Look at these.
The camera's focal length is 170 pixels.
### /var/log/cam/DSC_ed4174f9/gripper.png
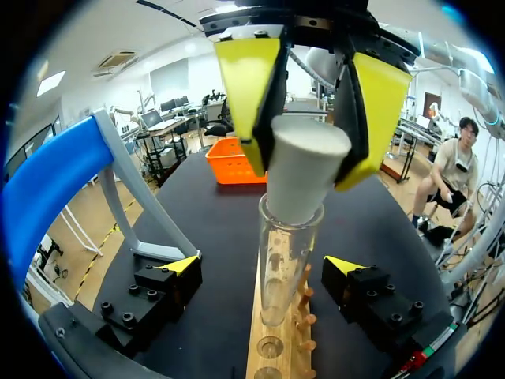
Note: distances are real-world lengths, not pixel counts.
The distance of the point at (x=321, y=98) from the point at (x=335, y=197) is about 4866 millimeters.
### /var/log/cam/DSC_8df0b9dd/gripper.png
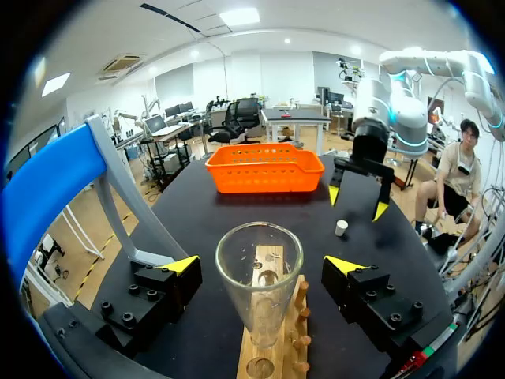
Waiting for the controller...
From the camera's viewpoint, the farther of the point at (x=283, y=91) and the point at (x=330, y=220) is the point at (x=283, y=91).
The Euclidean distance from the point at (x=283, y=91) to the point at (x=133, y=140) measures 4156 millimeters.
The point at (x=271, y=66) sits 3776 millimeters from the camera.
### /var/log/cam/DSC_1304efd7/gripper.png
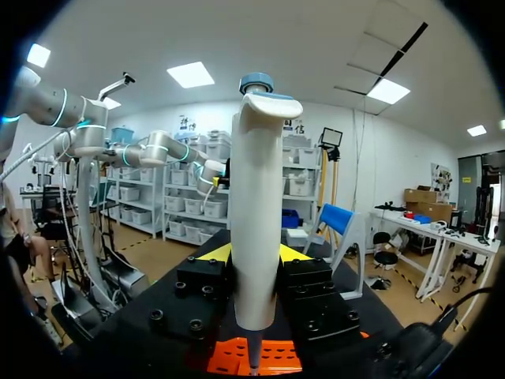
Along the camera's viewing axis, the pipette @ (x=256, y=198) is 72 millimeters out.
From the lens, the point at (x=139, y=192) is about 2996 millimeters away.
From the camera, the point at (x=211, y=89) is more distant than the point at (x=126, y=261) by 1617 millimeters.
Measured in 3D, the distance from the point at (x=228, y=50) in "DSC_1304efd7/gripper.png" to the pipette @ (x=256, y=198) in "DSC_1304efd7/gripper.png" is 2187 millimeters.
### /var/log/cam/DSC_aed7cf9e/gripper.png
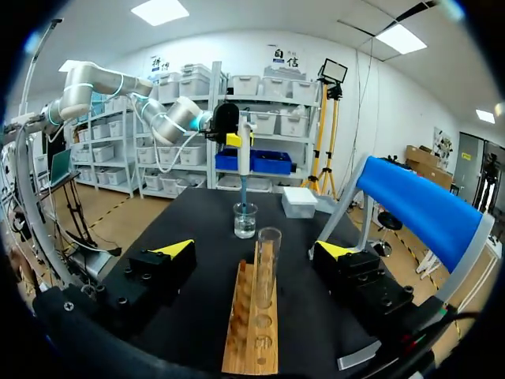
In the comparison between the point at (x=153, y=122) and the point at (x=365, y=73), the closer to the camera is the point at (x=153, y=122).
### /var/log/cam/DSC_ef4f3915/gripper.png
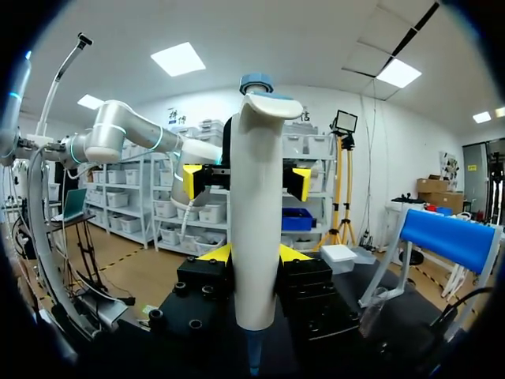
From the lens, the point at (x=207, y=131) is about 1898 millimeters away.
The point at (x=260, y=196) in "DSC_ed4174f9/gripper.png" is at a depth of 396 millimeters.
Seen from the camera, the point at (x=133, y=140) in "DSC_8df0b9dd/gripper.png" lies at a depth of 2162 millimeters.
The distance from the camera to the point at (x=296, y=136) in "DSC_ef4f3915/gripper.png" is 1798 millimeters.
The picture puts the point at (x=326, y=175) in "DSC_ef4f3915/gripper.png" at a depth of 2075 millimeters.
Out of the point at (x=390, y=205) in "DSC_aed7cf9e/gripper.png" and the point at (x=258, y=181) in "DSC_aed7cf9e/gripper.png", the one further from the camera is the point at (x=258, y=181) in "DSC_aed7cf9e/gripper.png".
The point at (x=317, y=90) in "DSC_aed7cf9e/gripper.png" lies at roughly 1573 millimeters from the camera.
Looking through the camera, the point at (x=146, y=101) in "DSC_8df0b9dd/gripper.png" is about 2013 millimeters away.
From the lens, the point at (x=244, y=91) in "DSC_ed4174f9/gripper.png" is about 67 millimeters away.
